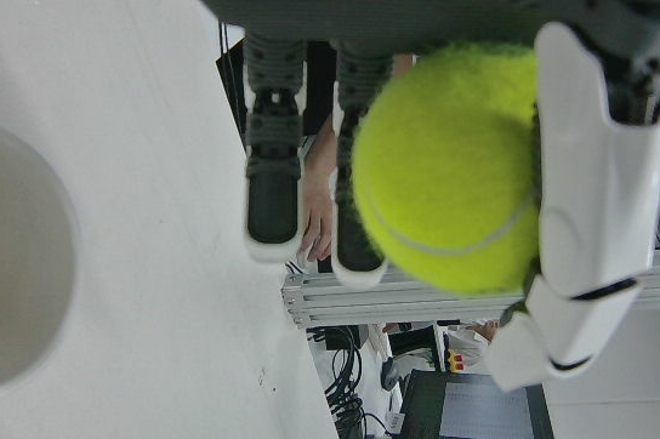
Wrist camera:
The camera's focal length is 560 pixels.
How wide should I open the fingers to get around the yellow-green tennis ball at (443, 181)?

3.6 cm

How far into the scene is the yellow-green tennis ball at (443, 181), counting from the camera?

10.9 cm

